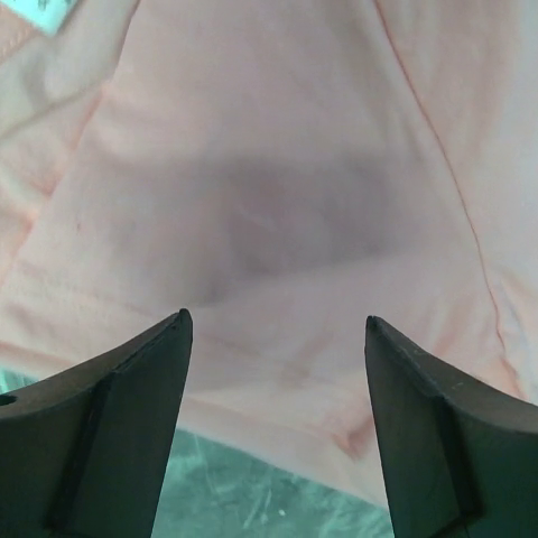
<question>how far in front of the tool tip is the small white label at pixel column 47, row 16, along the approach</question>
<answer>6.3 centimetres.</answer>
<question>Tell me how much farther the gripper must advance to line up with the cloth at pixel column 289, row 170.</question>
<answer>5.9 centimetres.</answer>
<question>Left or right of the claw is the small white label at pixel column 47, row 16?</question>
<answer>Left.</answer>
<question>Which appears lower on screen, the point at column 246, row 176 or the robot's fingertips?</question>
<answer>The robot's fingertips.</answer>
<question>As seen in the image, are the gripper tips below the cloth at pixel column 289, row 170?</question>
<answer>Yes.</answer>
